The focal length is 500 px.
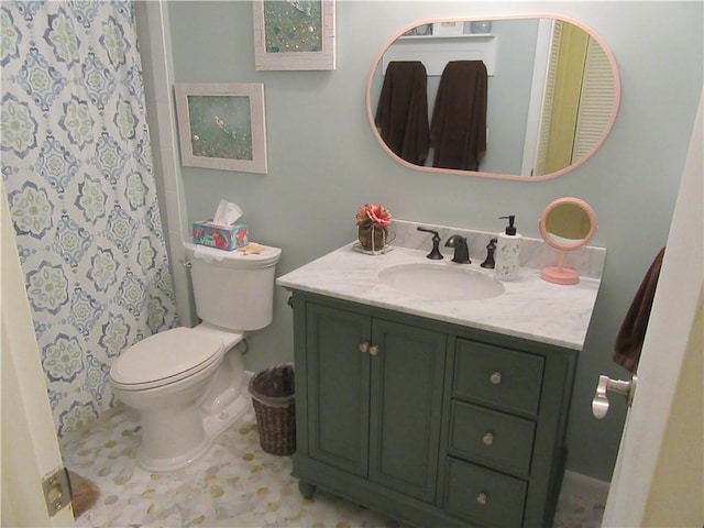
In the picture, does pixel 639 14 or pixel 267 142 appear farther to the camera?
pixel 267 142

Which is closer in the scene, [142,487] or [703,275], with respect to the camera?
[703,275]

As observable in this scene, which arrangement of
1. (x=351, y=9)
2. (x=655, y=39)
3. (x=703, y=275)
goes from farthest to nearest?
1. (x=351, y=9)
2. (x=655, y=39)
3. (x=703, y=275)

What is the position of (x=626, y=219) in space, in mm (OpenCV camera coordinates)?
(880, -143, 1609)

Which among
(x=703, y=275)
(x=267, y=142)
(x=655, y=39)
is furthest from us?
(x=267, y=142)

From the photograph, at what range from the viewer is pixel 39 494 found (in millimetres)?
608

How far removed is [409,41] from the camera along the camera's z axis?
69.6 inches

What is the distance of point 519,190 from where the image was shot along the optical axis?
1732 millimetres

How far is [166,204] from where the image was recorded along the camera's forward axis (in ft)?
8.05

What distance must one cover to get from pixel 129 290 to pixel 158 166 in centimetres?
61

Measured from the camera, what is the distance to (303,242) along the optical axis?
222 centimetres

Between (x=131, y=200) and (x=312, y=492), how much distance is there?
1488 millimetres

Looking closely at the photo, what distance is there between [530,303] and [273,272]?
3.82 ft

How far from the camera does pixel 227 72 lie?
7.11ft

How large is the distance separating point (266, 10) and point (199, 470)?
186 centimetres

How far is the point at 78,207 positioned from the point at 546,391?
1.89m

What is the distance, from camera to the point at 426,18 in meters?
1.72

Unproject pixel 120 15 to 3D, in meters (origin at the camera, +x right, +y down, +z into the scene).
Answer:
(-0.98, -1.05, 2.12)

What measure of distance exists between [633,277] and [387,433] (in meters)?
0.95

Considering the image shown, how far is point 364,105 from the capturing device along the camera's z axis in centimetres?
192

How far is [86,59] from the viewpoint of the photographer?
2.02 m

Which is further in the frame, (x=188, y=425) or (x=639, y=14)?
(x=188, y=425)

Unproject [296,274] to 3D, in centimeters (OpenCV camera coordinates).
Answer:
(-18, 3, 166)
